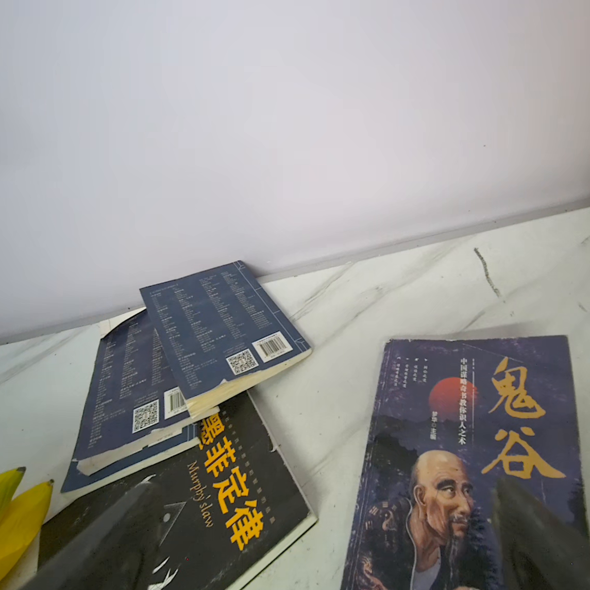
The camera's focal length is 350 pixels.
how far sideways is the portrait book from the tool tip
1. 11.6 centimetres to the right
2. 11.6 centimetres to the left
1
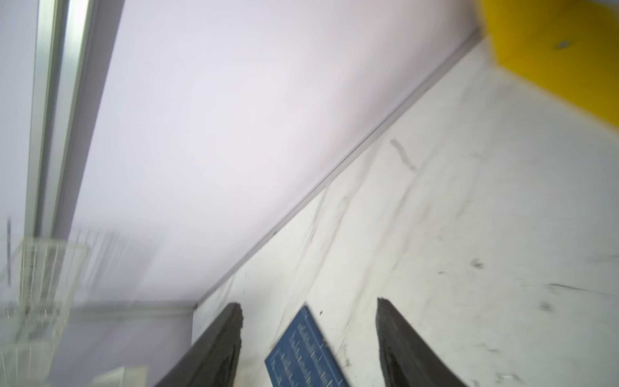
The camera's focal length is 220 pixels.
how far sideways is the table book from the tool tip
0.1 centimetres to the right
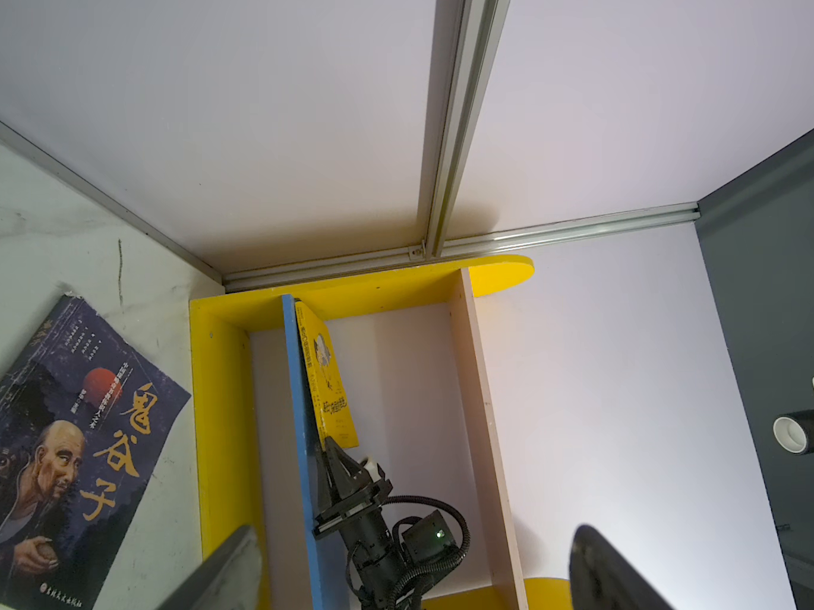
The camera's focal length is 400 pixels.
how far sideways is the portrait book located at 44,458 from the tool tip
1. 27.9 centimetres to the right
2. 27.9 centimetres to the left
2
